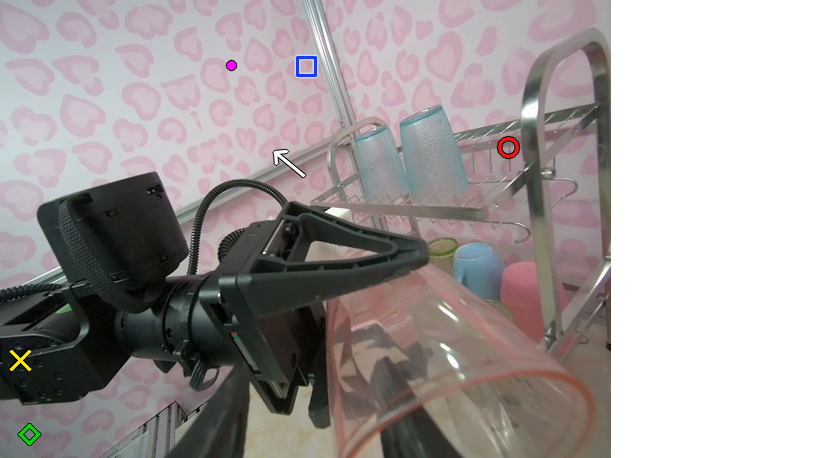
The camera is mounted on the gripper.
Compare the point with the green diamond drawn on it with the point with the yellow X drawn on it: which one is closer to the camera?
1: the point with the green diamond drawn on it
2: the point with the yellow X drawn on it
2
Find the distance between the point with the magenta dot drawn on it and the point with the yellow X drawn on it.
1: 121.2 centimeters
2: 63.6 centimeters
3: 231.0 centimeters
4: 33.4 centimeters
2
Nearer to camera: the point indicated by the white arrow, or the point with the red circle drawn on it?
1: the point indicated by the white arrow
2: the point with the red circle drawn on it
2
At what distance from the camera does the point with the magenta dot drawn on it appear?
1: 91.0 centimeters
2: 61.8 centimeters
2
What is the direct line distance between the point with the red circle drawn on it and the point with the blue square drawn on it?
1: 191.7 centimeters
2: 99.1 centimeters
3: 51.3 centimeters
3
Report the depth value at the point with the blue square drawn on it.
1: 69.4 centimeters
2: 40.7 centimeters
1
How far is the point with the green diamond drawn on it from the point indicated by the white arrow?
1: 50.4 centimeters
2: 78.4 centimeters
2
